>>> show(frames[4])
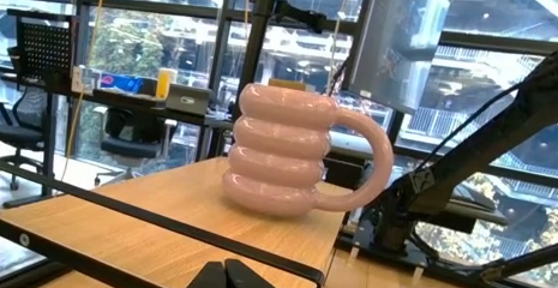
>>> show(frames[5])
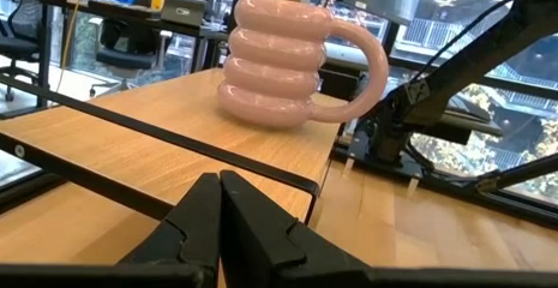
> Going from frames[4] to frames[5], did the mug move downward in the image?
no
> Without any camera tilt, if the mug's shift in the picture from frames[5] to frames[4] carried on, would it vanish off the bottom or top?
bottom
